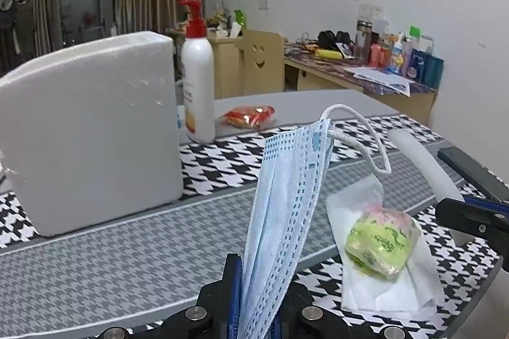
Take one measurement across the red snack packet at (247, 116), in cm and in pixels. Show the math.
Real size ≈ 8.1 cm
Edge pixels: (222, 118), (272, 116)
Size in the image = √((272 − 222)² + (118 − 116)²) = 50 px
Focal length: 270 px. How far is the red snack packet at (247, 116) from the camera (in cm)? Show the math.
Distance from the camera = focal length × real size ÷ size in the image = 270 × 8.1 ÷ 50 = 43.7 cm
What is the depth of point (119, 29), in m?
2.690
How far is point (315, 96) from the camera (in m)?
0.568
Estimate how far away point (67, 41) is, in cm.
254.0
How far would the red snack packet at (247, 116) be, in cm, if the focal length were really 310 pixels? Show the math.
Distance from the camera = focal length × real size ÷ size in the image = 310 × 8.1 ÷ 50 = 50.2 cm
